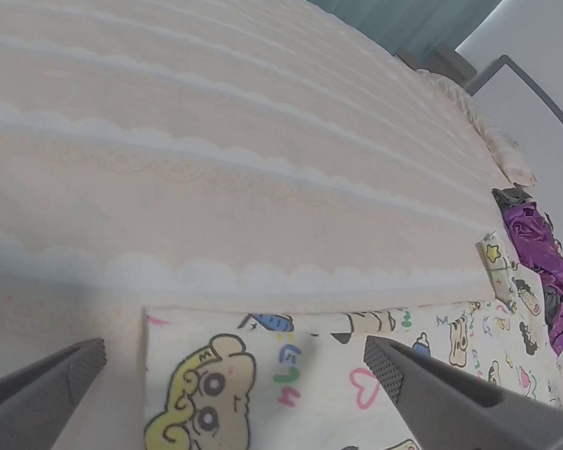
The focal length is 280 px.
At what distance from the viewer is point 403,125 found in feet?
1.422

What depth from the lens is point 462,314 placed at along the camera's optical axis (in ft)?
0.717

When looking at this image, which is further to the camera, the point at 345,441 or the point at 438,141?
the point at 438,141

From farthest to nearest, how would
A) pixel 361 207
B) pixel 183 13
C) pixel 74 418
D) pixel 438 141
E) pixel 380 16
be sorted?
pixel 380 16
pixel 438 141
pixel 183 13
pixel 361 207
pixel 74 418

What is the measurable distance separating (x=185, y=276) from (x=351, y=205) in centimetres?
14.0

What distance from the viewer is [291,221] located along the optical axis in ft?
0.529

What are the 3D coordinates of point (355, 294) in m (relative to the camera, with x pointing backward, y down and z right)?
(-0.160, 0.040, 0.043)

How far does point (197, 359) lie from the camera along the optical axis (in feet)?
0.306

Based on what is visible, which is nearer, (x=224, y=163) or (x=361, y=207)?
(x=224, y=163)

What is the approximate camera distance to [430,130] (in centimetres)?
54.8

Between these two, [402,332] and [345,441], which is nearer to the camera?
[345,441]

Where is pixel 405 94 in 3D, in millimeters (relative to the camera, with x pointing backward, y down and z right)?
(-620, -311, 312)

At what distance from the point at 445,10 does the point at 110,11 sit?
1.950 m

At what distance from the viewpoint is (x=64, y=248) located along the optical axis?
8.5 cm

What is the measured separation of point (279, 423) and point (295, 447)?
0.013 meters

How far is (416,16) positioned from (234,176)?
1.860 m

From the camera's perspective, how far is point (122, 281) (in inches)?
3.68

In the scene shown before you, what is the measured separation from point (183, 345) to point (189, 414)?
0.025 meters

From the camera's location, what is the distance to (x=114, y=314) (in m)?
0.086

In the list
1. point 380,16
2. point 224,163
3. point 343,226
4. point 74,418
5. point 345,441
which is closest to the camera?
point 74,418

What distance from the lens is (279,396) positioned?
0.339 feet

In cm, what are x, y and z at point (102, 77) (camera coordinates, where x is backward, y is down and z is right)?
(-13.8, -9.5, -11.1)

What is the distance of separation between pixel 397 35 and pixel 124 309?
1929 millimetres
